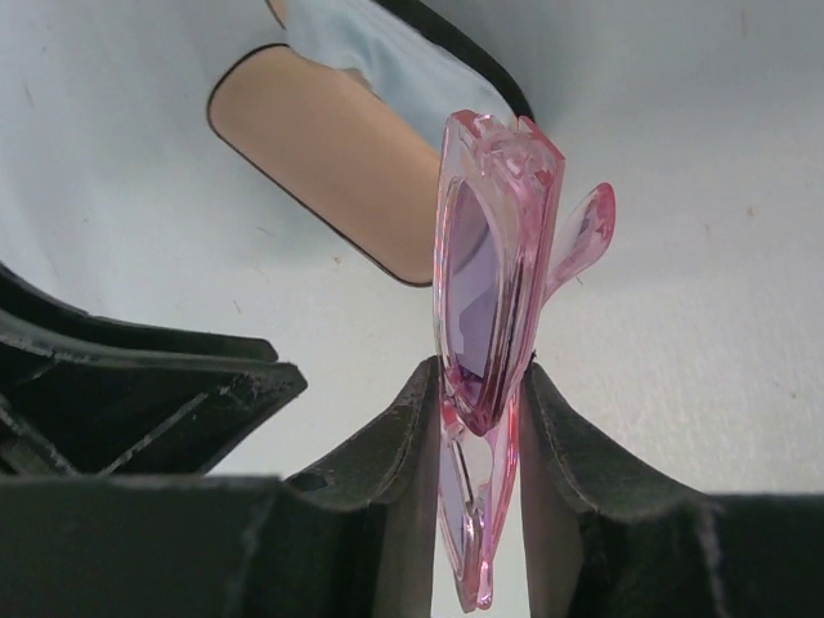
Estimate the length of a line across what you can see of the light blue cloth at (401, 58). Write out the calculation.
Physical size: about 3.4 cm
Edges: (377, 94), (419, 34)
Size in pixels = sqrt((419 - 377)^2 + (94 - 34)^2) = 73 px
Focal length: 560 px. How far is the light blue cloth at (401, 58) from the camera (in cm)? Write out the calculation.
Distance = focal length * physical size / size in pixels = 560 * 3.4 / 73 = 26.1 cm
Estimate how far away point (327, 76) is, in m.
0.274
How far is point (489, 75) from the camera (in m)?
0.242
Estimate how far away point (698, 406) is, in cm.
24.3
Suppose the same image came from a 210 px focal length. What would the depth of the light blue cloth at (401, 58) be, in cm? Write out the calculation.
Distance = focal length * physical size / size in pixels = 210 * 3.4 / 73 = 9.8 cm
